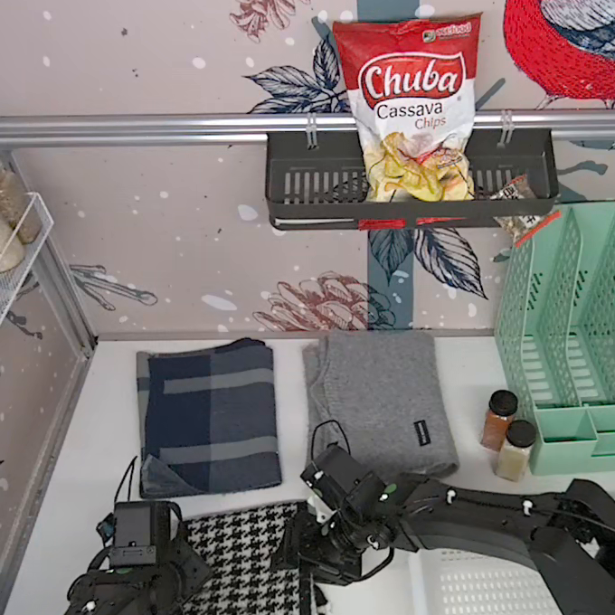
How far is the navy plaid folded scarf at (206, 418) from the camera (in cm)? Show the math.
Real size ≈ 23.0 cm
Opposite edges: (137, 423), (276, 413)
Size in pixels = √((276 − 137)² + (423 − 413)²) = 139 px
Focal length ≈ 660 px
Depth = focal length × real size ÷ size in pixels = 660 × 23.0 ÷ 139 = 109.2 cm
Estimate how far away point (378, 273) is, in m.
1.205
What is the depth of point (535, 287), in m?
1.166
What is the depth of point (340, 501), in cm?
78.1
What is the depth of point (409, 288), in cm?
123.1
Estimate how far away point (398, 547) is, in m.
0.721
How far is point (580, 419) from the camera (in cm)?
102.1
